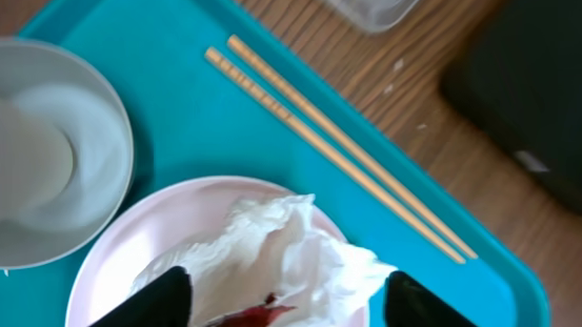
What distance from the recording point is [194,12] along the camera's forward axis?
0.24 m

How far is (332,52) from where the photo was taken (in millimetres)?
253

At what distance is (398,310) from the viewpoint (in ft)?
0.28

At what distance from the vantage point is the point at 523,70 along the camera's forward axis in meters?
0.26

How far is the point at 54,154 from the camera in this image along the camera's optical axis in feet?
0.61

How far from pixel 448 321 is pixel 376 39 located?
0.23 meters

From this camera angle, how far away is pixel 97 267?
21.5 centimetres

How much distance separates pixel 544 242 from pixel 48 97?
0.38 m

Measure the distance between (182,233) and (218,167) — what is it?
0.166 feet

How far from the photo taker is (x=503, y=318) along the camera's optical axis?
0.26 metres

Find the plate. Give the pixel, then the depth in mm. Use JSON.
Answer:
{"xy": [99, 268], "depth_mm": 216}

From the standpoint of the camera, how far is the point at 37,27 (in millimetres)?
214

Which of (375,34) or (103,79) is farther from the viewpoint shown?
(375,34)

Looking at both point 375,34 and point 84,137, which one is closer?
point 84,137

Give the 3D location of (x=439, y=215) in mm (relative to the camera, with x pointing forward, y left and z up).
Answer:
(256, -111, -39)

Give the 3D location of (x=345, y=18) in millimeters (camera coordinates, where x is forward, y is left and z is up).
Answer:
(254, -41, 108)

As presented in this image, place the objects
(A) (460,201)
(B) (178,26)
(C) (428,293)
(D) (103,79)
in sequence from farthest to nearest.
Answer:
(A) (460,201) > (B) (178,26) > (D) (103,79) > (C) (428,293)

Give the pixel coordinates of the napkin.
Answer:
(279, 241)

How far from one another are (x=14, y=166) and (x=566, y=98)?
0.37 metres
